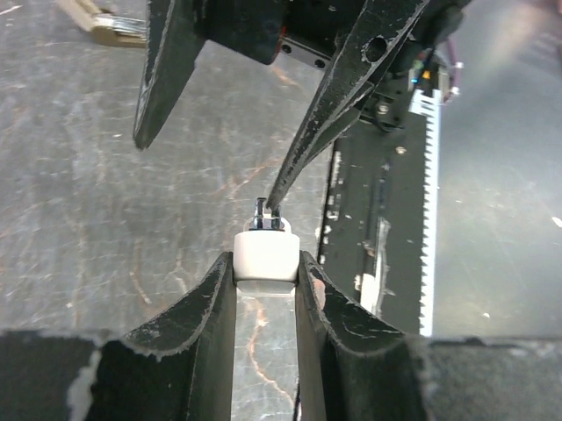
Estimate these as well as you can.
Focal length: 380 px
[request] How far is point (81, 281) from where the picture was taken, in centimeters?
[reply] Its depth is about 32.7 cm.
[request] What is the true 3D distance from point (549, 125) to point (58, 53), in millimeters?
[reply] 625 mm
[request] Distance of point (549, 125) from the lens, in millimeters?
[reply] Its depth is about 532 mm.
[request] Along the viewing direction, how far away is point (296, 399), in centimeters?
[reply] It's about 34.0 cm away.
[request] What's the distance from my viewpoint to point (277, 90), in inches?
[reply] 17.4 in or so.
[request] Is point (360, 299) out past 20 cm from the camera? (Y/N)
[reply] Y
